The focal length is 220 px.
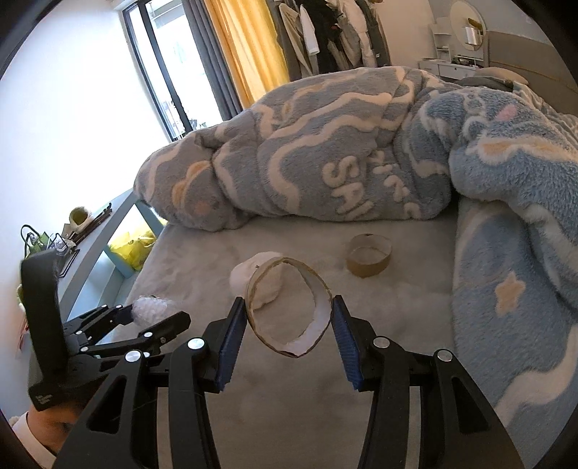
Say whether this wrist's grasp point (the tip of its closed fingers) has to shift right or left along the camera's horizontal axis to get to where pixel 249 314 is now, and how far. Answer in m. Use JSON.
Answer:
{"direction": "left", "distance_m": 0.022}

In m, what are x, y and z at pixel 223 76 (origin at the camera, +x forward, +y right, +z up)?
(1.372, -0.526, 1.364)

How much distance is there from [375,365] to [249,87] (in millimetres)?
1966

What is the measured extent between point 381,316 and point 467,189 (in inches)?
6.10

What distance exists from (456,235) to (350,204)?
144 millimetres

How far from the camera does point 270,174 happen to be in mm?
271

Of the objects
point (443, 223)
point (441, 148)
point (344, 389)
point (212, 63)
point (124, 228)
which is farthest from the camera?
point (212, 63)

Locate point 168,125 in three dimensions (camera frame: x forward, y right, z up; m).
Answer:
(1.846, -1.263, 1.246)

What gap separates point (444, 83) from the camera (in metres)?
0.23

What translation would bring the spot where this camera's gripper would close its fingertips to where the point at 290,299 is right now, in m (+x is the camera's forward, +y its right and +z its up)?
(0.094, 0.001, -0.021)

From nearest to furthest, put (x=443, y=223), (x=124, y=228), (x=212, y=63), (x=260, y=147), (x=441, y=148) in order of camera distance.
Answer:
(x=441, y=148) < (x=443, y=223) < (x=260, y=147) < (x=124, y=228) < (x=212, y=63)

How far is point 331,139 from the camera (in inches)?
9.92

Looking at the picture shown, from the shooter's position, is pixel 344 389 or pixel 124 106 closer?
pixel 344 389

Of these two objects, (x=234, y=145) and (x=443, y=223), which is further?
(x=234, y=145)

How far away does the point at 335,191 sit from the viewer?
0.26m

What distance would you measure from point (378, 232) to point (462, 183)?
126mm

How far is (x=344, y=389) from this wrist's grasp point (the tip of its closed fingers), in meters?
0.09

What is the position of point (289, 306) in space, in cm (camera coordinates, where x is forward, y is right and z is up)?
(21.7, 0.1, -6.3)

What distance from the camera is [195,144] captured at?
0.30 metres

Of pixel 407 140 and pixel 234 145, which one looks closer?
pixel 407 140

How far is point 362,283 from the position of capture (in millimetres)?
218

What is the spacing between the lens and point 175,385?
2.06 inches

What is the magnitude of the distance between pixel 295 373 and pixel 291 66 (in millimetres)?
1753

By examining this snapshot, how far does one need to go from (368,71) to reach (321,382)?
1.420 feet

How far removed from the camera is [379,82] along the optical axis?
0.859 ft

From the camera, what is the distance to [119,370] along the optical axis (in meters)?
0.05

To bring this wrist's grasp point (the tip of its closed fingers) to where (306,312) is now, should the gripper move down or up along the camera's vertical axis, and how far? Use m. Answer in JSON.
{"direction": "down", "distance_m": 0.030}
